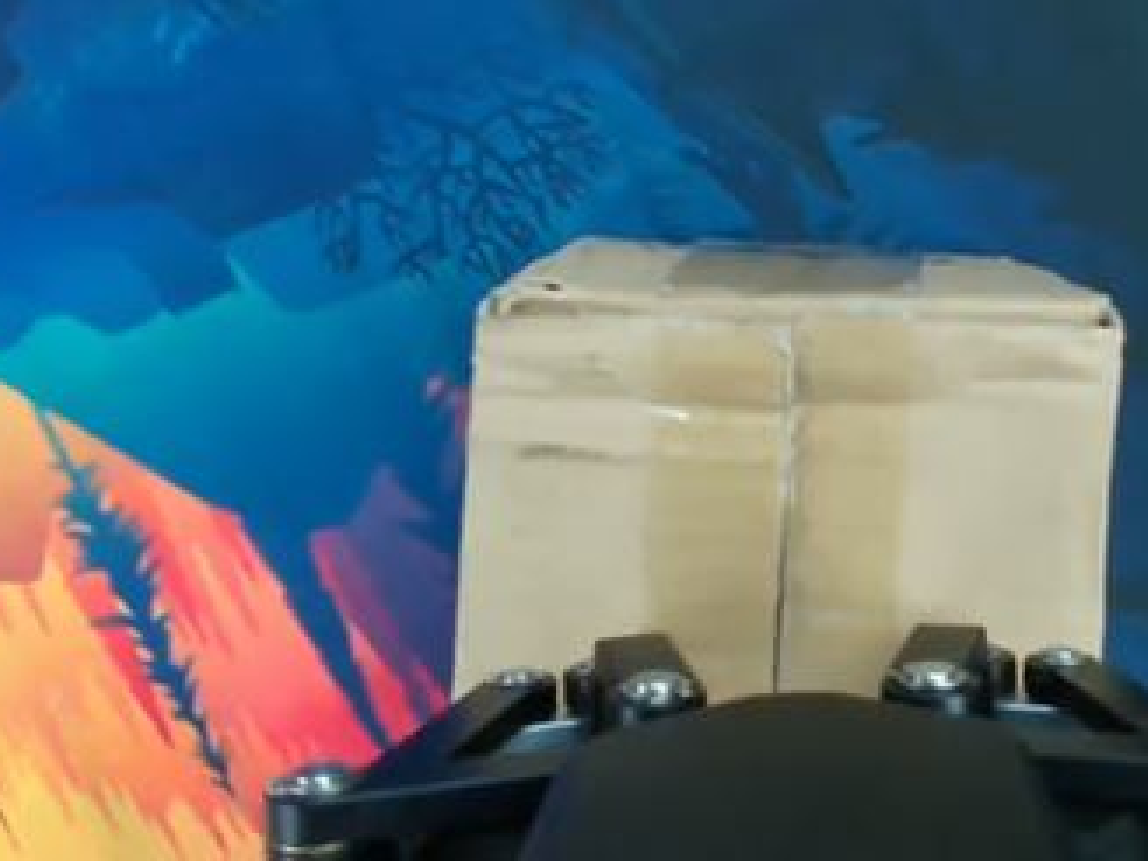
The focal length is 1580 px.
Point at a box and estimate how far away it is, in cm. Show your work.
Position in the image: (785, 463)
Endpoints: (471, 462), (1108, 492)
Apparent size = √((1108 - 471)² + (492 - 462)²) = 638 px
Actual size ≈ 9.4 cm
Depth = focal length × actual size / apparent size = 1580 × 9.4 / 638 = 23.3 cm
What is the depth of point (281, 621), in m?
0.41
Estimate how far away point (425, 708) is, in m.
0.41
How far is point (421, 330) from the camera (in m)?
0.41
